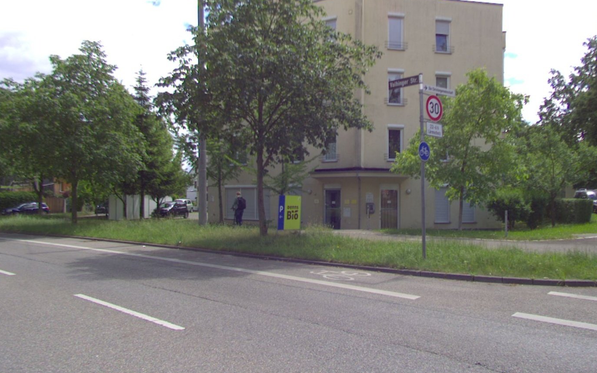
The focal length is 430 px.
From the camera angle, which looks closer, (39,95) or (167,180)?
(39,95)

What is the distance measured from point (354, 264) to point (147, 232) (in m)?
11.0

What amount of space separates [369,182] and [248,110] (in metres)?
10.6

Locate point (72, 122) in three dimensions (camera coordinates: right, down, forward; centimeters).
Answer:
(-1017, -282, 2052)

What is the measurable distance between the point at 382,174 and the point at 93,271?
14302 mm

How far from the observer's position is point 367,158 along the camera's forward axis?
2246cm

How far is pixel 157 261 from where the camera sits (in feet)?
37.6

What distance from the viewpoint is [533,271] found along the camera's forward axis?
26.2 ft

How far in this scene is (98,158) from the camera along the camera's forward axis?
20.0 m

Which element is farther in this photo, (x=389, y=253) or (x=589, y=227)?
(x=589, y=227)

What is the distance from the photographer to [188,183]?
31.3 m

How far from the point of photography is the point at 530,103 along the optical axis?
15.7 metres

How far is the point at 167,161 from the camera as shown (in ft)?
95.4

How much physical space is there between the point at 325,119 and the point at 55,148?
14.2 m

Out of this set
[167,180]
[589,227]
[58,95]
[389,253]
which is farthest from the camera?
[167,180]

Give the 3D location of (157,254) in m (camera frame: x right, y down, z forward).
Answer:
(-4.16, 1.97, 13.25)

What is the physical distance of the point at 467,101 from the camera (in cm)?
1512

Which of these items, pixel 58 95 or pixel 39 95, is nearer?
pixel 39 95

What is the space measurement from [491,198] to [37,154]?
22801mm

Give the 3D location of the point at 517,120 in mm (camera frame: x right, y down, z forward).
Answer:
(8354, -2470, 16106)

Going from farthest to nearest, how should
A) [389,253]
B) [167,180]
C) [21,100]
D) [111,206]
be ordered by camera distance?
[111,206], [167,180], [21,100], [389,253]

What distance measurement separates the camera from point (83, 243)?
17.5 meters

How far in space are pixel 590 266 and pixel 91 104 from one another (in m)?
20.1
